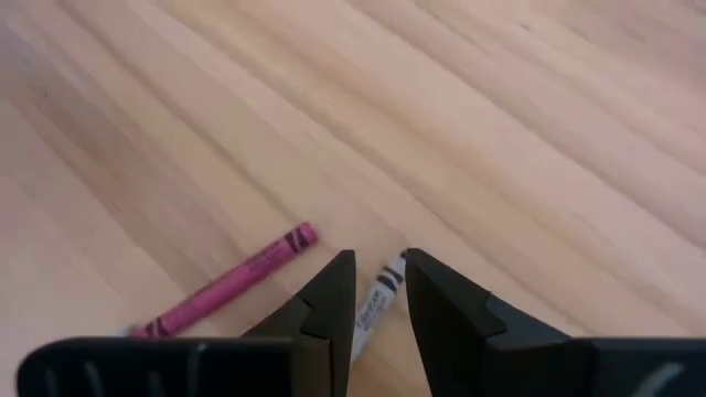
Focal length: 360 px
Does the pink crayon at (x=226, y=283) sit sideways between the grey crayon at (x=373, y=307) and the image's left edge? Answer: Yes.
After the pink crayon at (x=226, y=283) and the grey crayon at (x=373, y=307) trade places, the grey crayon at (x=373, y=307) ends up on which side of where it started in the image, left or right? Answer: Left.
